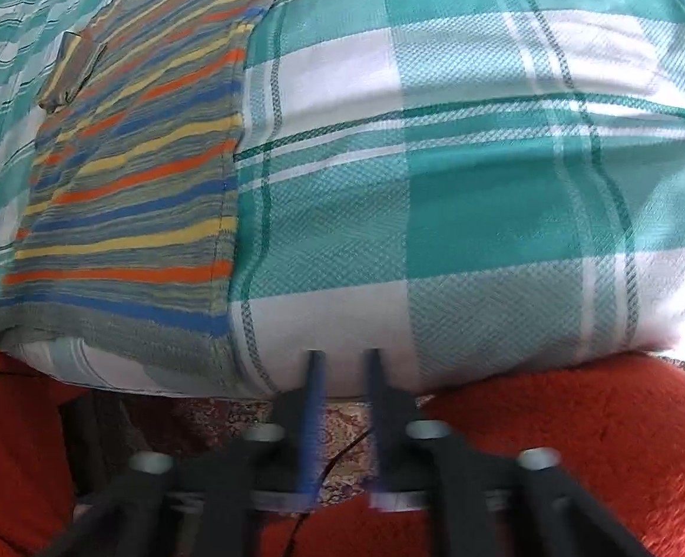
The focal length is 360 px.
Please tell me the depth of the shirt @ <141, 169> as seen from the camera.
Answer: 24.3 cm
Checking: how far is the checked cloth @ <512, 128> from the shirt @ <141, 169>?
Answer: 25.8 cm
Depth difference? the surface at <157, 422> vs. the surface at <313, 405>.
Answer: 71.4 cm
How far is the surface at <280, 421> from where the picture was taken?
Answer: 8.8 cm
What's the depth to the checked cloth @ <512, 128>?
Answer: 15.2 cm
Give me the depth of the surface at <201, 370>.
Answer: 19.3 cm
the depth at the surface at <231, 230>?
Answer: 19.8 cm
